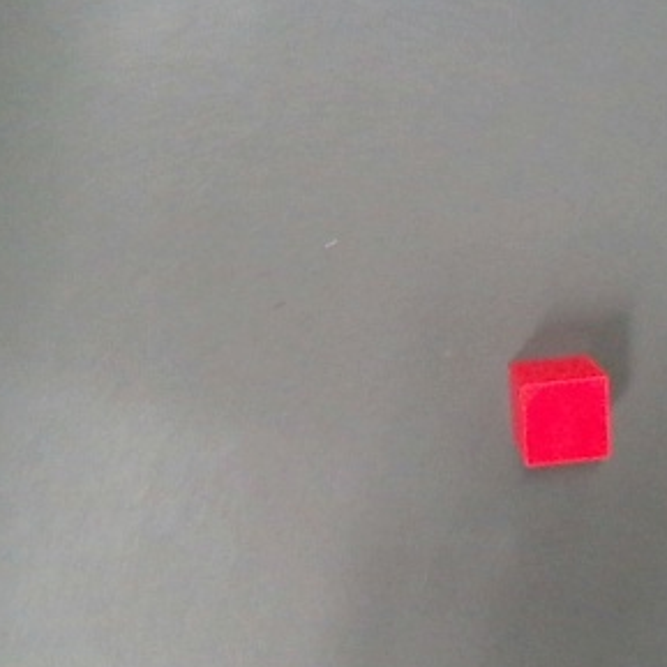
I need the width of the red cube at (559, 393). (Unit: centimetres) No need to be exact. 4 cm
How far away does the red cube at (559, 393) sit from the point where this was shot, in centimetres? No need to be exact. 35 cm
